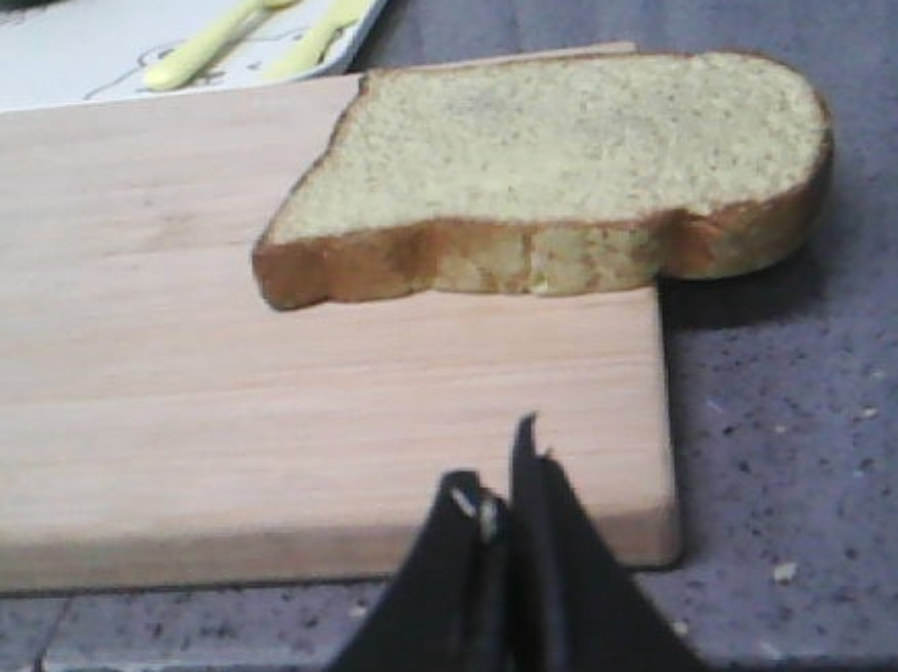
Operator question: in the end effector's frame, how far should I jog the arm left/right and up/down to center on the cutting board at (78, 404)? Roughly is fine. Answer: 10cm to the left / 4cm down
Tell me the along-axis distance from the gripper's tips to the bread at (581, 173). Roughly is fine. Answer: ~15cm
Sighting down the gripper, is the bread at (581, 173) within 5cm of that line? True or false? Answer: true
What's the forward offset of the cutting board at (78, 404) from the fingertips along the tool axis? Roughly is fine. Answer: ~11cm
